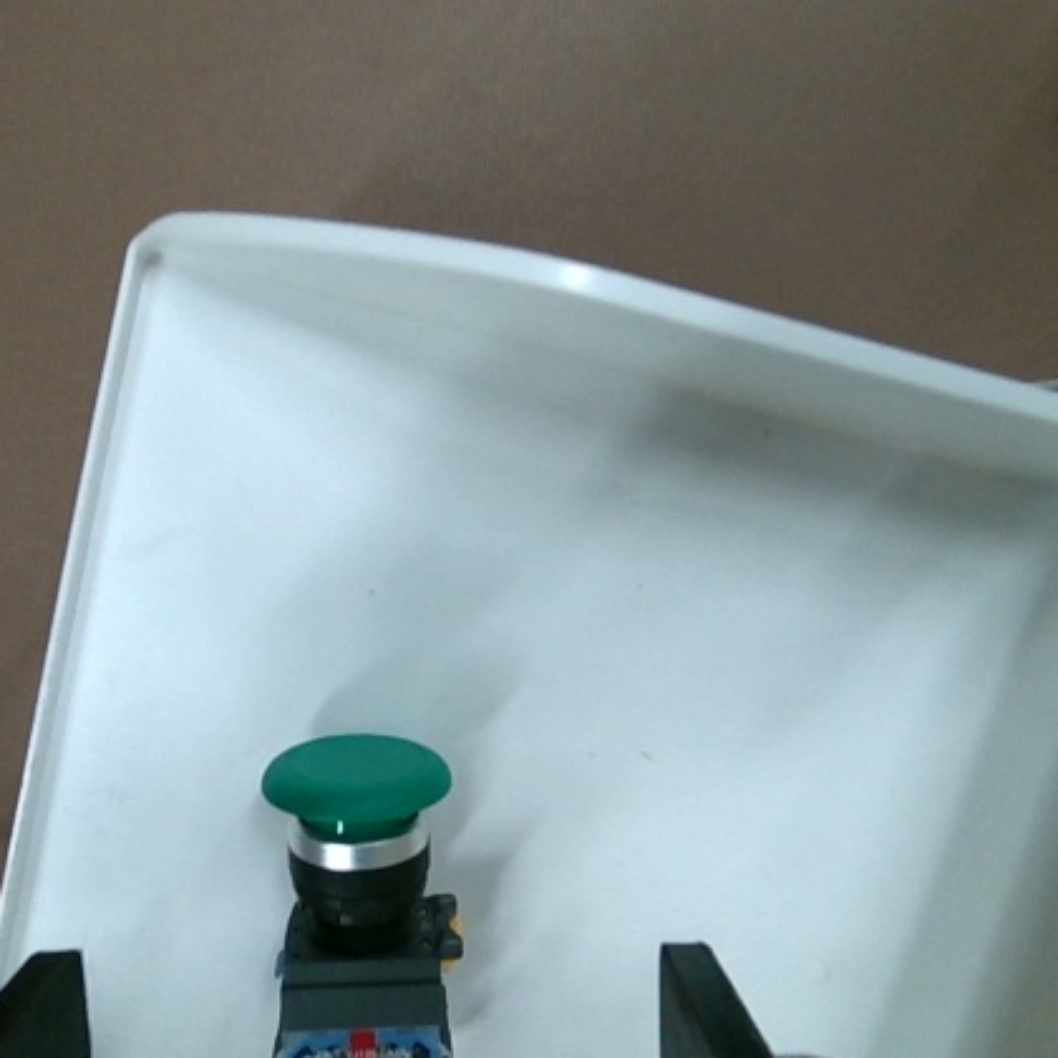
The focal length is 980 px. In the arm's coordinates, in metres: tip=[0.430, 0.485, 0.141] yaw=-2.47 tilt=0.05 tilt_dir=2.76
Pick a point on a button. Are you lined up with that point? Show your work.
Button: pixel (364, 973)
Going straight down, the gripper lands at: (377, 878)
Gap right in the picture ≈ -0.003 m
Gap up in the picture ≈ -0.022 m
Picture right, in the arm's axes = (cos(yaw), sin(yaw)) = (cos(-2.47), sin(-2.47)) = (-0.783, -0.622)
Picture up, in the arm's axes = (-sin(yaw), cos(yaw)) = (0.622, -0.783)
Move = gap right · picture right + gap up · picture up = -0.003 · (-0.783, -0.622) + (-0.022) · (0.622, -0.783) = (-0.011, 0.019) m
Target = tip + move = (0.430, 0.485) + (-0.011, 0.019) = (0.419, 0.504) m
Distance to move = √((-0.011)² + 0.019²) = 0.022 m
Lined up (within 0.02 m)? 0.022 ≥ 0.02, so no
